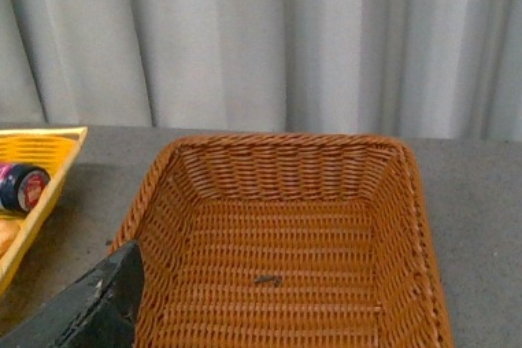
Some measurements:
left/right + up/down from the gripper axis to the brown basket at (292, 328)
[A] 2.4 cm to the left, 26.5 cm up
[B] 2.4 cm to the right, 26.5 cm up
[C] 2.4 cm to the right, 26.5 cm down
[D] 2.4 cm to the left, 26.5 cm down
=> [D] 2.4 cm to the left, 26.5 cm down
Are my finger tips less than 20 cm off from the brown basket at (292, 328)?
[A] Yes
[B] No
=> [B] No
